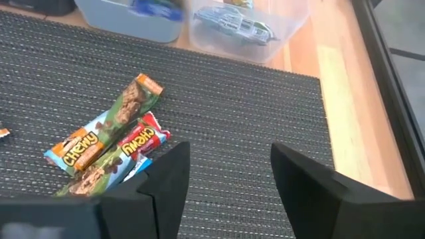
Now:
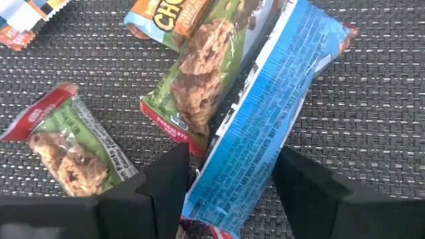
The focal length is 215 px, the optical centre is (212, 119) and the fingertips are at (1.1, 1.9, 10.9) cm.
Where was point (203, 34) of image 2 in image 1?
[88, 172]
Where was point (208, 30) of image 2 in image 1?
[91, 170]
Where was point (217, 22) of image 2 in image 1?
[97, 167]
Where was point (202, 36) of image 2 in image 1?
[87, 172]
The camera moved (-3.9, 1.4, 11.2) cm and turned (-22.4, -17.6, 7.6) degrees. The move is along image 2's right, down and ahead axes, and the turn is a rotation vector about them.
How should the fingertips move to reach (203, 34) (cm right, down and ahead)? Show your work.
Match in image 1: (88, 172)
Lens distortion: small
With the camera's turn undone = (88, 172) rotated by (22.4, 17.6, -7.6) degrees = (169, 95)
Disparity in y = 95 − 34 = 61 px
Pixels from centre = 95 − 119 = -24 px
Depth = (focal length × move down − pixels from centre × move ahead) ÷ disparity = (215 × 1.4 − (-24) × 11.2) ÷ 61 = (301 − (-268.8)) ÷ 61 = 569.8 ÷ 61 = 9.3 cm
Right of the camera = (x − centre x) × depth ÷ focal length = (203 − 212) × 9.3 ÷ 215 = -0.4 cm
Down from the camera = (y − centre y) × depth ÷ focal length = (34 − 119) × 9.3 ÷ 215 = -3.7 cm
From the fingertips = (right, down, depth) − fingertips = (-0.4, -3.7, 9.3) − (1.1, 1.9, 10.9) = (-1.5, -5.6, -1.6) cm
Between the fingers? no
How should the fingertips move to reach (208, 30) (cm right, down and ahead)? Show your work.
Match in image 1: (91, 170)
Lens distortion: small
With the camera's turn undone = (91, 170) rotated by (22.4, 17.6, -7.6) degrees = (171, 93)
Disparity in y = 93 − 30 = 63 px
Pixels from centre = 93 − 119 = -26 px
Depth = (focal length × move down − pixels from centre × move ahead) ÷ disparity = (215 × 1.4 − (-26) × 11.2) ÷ 63 = (301 − (-291.2)) ÷ 63 = 592.2 ÷ 63 = 9.4 cm
Right of the camera = (x − centre x) × depth ÷ focal length = (208 − 212) × 9.4 ÷ 215 = -0.2 cm
Down from the camera = (y − centre y) × depth ÷ focal length = (30 − 119) × 9.4 ÷ 215 = -3.9 cm
From the fingertips = (right, down, depth) − fingertips = (-0.2, -3.9, 9.4) − (1.1, 1.9, 10.9) = (-1.3, -5.8, -1.5) cm
Between the fingers? no
